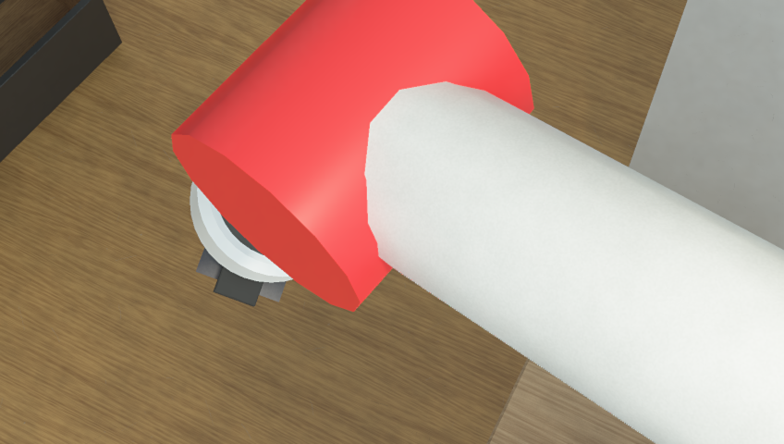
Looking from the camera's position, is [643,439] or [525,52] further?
[525,52]

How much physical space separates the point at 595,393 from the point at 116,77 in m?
1.615

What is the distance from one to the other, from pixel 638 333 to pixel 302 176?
11.0 centimetres

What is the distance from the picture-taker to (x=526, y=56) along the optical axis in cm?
184.3

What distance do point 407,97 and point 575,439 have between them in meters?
0.497

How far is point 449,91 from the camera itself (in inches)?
14.68

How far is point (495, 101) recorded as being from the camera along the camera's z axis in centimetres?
37.6

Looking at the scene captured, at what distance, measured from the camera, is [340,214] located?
0.364 m

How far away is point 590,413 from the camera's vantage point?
822 millimetres

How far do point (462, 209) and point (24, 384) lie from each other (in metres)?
1.445

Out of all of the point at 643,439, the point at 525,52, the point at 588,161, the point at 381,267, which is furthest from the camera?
the point at 525,52

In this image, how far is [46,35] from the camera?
170.9 centimetres

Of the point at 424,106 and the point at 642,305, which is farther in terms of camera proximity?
the point at 424,106

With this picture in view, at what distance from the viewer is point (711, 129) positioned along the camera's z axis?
116.4cm

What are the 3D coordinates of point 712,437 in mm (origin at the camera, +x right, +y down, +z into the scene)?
(81, 54, 306)

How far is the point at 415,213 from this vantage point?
1.168 ft

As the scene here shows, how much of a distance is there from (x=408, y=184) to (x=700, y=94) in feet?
2.687

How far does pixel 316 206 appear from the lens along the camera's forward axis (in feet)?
1.184

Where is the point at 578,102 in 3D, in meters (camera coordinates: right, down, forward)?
(0.278, -0.179, 1.811)

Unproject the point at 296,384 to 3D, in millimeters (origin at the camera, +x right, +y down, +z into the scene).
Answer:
(-131, 222, 1661)

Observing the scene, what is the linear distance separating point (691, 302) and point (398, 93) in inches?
4.47

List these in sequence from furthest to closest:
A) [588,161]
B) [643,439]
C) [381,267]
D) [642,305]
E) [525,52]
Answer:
[525,52] > [643,439] > [381,267] > [588,161] > [642,305]
